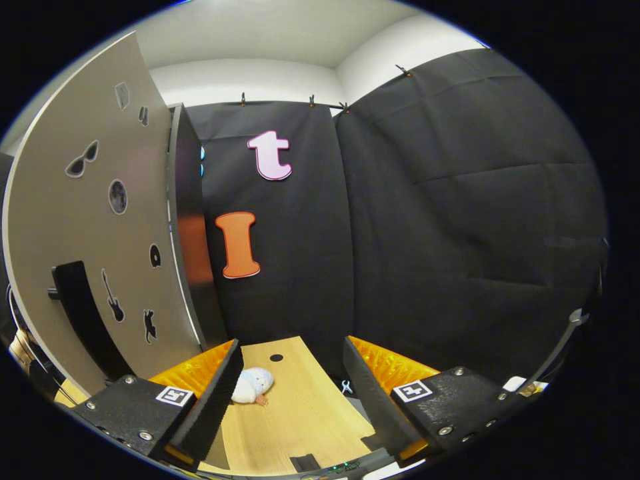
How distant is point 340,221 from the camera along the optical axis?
100.9cm

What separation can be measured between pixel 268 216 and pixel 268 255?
0.193 meters

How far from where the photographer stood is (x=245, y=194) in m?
0.857

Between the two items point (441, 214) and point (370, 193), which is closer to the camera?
point (441, 214)

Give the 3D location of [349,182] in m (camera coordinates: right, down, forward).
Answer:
(0.149, -0.321, 1.015)

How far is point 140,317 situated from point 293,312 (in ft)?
2.737

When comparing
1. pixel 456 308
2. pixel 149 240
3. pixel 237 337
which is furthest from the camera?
pixel 237 337

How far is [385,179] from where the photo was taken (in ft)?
2.758

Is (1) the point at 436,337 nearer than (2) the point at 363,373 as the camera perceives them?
No

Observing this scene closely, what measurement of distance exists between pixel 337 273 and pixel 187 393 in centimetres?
97.3

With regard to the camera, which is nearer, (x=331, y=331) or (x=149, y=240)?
(x=149, y=240)

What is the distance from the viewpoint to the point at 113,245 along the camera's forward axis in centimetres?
15.1

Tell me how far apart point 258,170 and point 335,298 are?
77.4 cm

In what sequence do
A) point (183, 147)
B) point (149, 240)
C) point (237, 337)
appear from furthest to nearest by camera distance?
point (237, 337)
point (183, 147)
point (149, 240)

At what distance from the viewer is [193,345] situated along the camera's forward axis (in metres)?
0.335

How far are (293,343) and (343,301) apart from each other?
0.336 meters

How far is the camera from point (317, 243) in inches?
38.58

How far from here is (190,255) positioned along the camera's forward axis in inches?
16.20

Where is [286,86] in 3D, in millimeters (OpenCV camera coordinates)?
(-148, -1015, 924)

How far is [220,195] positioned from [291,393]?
0.898 m

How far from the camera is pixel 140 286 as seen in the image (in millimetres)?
199

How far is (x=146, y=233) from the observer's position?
23.8cm

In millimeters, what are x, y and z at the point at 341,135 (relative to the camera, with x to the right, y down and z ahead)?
(133, -625, 1002)
